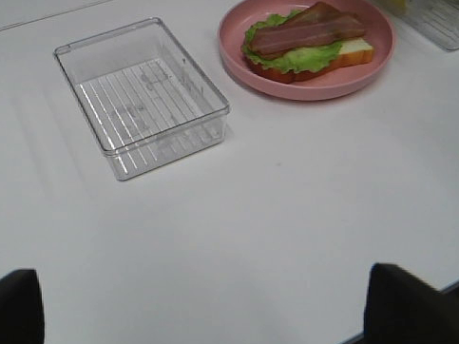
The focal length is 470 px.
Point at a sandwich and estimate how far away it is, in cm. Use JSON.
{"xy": [302, 45], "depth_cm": 54.6}
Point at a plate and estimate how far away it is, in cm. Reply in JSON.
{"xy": [340, 82], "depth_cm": 54.0}
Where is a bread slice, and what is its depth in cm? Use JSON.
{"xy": [354, 51], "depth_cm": 54.6}
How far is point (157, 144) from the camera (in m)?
0.46
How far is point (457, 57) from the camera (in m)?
0.57
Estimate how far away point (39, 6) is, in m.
0.69
